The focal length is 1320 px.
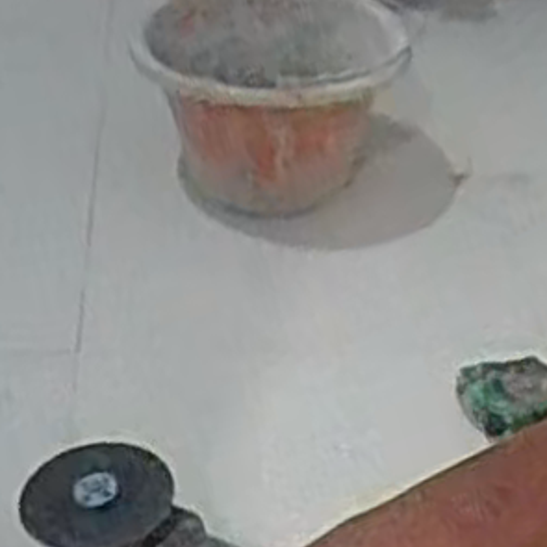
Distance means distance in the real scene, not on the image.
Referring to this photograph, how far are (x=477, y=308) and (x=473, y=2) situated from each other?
0.436 metres

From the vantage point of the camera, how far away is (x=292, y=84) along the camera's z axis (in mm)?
1150

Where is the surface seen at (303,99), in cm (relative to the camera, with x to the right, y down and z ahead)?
(2.6, -15.3, 116.2)

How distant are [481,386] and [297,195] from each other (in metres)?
0.295

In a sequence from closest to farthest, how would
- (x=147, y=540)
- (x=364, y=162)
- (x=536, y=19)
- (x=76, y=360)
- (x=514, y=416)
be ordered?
(x=147, y=540), (x=514, y=416), (x=76, y=360), (x=364, y=162), (x=536, y=19)

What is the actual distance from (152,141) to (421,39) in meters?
0.276

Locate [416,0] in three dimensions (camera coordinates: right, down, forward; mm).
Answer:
(162, -309, 1494)

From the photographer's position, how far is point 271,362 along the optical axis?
1.211 m

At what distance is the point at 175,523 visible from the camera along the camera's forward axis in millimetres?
875

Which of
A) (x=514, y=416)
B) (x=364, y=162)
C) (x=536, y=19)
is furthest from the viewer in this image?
(x=536, y=19)

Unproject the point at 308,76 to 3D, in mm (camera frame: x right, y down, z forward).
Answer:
(32, -176, 1185)

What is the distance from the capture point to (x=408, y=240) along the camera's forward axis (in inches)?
50.66

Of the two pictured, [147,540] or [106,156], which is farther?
[106,156]

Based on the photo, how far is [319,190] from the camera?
1.237 meters

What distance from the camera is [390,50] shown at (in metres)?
1.207

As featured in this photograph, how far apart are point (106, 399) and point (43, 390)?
59 mm

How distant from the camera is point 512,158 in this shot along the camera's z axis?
4.398 ft

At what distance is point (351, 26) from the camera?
1.267 metres

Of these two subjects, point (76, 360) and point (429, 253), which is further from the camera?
point (429, 253)

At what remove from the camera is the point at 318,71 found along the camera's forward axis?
1.211m

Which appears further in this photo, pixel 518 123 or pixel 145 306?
pixel 518 123

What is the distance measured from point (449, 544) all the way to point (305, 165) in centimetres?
87.7

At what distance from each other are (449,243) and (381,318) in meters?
0.106
